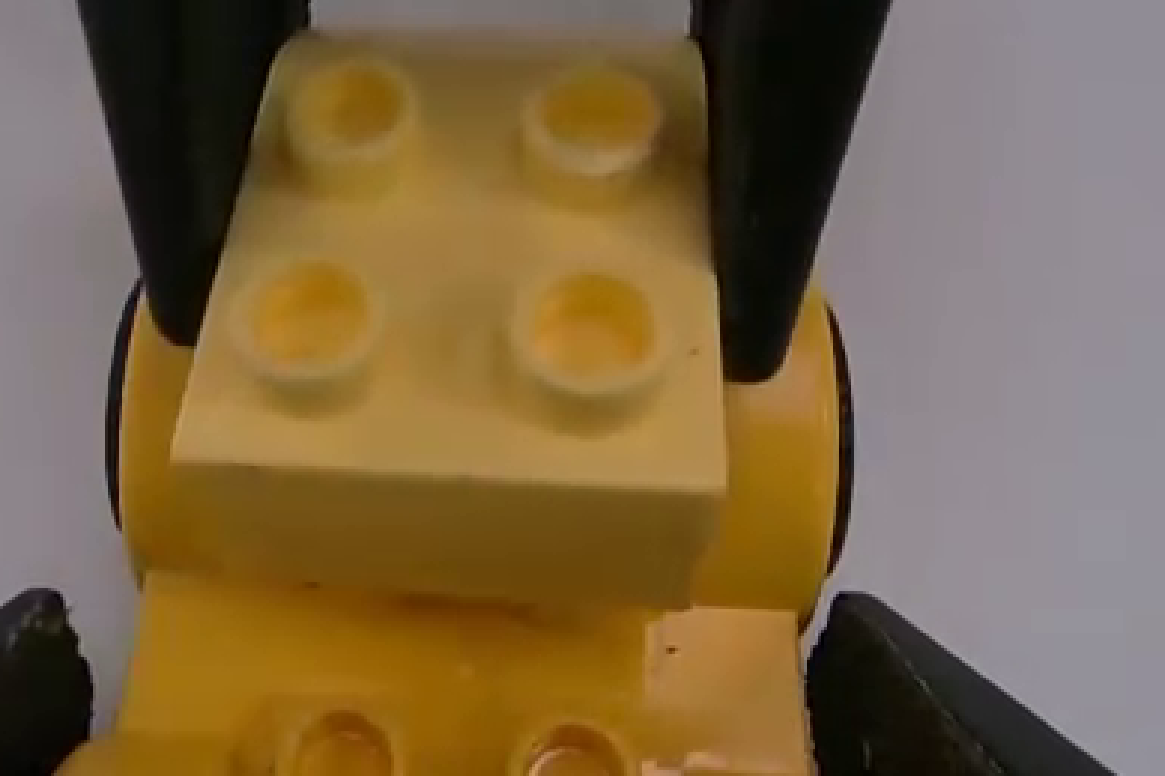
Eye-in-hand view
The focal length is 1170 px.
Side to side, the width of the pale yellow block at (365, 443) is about 1.3 inches.
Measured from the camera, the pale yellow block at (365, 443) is 2.8 inches away.
